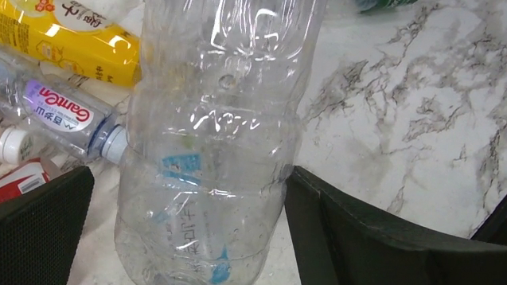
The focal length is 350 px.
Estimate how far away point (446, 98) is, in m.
0.400
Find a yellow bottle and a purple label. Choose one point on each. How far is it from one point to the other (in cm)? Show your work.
Yellow bottle: pixel (4, 5), depth: about 29.5 cm
Purple label: pixel (60, 113), depth: about 28.4 cm
Difference across the image: about 10.7 cm
Depth difference = 29.5 - 28.4 = 1.1 cm
Total distance = sqrt(difference across the image^2 + depth difference^2) = sqrt(10.7^2 + 1.1^2) = 10.8 cm
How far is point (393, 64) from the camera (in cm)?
40.5
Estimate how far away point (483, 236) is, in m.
0.355
